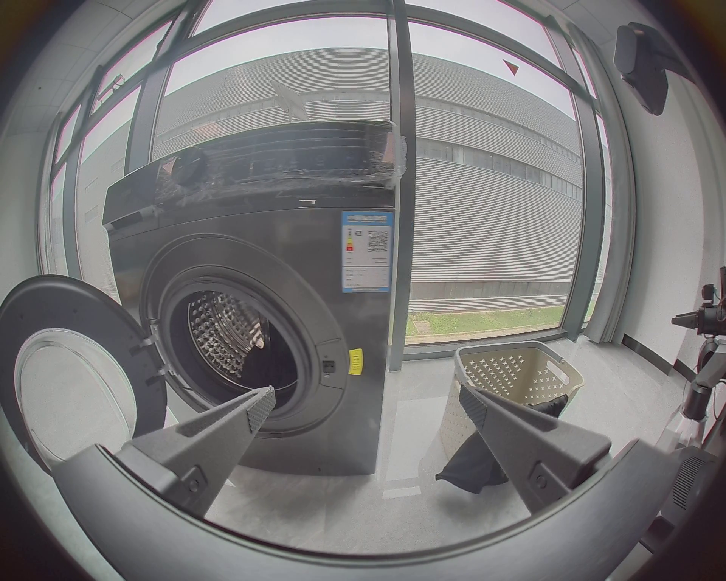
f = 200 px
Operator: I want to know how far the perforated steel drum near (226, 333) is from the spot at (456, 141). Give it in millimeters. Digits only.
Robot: 1236
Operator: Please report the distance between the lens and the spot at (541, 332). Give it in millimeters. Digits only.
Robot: 1135
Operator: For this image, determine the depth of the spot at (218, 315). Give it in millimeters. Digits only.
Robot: 465
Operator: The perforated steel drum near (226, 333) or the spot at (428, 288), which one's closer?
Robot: perforated steel drum near (226, 333)
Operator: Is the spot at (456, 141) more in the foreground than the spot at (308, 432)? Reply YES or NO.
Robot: NO
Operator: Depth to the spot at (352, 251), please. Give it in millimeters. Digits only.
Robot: 259
